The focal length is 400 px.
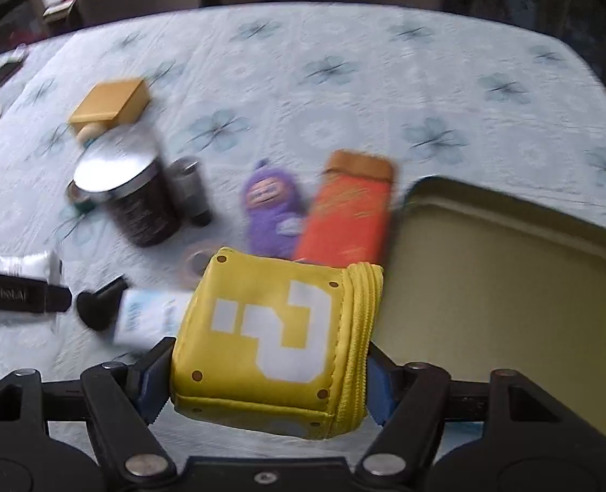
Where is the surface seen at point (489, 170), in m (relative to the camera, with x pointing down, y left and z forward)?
(-0.083, -0.205, 0.405)

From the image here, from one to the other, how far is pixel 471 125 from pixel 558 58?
1.051ft

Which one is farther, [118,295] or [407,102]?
[407,102]

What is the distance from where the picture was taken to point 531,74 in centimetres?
51.2

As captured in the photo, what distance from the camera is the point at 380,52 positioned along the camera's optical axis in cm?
53.9

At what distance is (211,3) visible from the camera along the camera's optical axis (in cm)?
100.6

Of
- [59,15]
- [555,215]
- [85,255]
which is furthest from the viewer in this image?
[59,15]

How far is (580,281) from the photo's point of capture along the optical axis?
1.062 feet

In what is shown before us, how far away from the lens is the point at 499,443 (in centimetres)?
5.9

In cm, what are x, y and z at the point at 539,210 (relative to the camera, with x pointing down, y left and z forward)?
(-3.5, -22.6, 33.8)

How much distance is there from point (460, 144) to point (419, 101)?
85mm

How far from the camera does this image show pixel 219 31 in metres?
0.607

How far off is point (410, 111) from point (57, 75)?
2.006 feet

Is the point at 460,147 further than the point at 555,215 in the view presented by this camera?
Yes

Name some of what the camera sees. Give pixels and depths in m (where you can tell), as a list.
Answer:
- gold tin tray (534, 289): 0.324 m
- yellow question-block pouch (280, 338)

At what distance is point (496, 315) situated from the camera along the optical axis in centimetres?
31.4

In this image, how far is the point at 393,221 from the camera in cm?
33.2

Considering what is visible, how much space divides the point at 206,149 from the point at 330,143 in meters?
0.139
